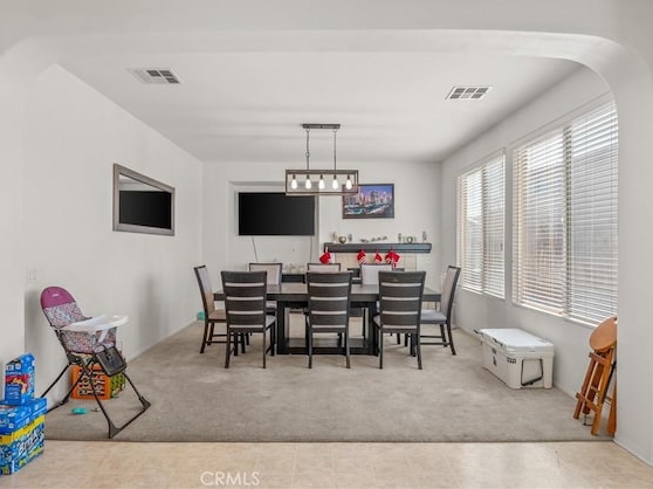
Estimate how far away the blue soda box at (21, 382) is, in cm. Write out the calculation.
Edges: (21, 355), (20, 405)
True size: about 28.4 cm
Size in the image = sqrt((21 - 20)^2 + (405 - 355)^2) = 50 px
Focal length: about 460 px
Depth = focal length * true size / size in the image = 460 * 28.4 / 50 = 261.3 cm
